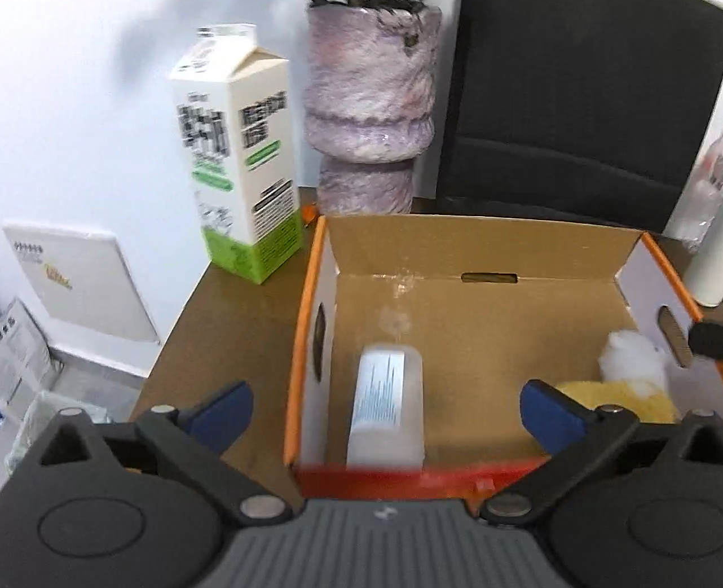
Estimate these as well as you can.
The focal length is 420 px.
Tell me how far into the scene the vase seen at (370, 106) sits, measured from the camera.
approx. 33.5 cm
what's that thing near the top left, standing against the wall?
it's a white and green carton with a folded top, like a milk carton.
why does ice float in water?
ice is less dense than liquid water, so it floats.
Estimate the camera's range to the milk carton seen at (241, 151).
approx. 29.8 cm
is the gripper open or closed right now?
it's wide open
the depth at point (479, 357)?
approx. 33.4 cm
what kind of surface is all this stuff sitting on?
it's sitting on a brown tabletop next to a white wall.
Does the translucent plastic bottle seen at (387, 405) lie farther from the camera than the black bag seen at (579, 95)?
no
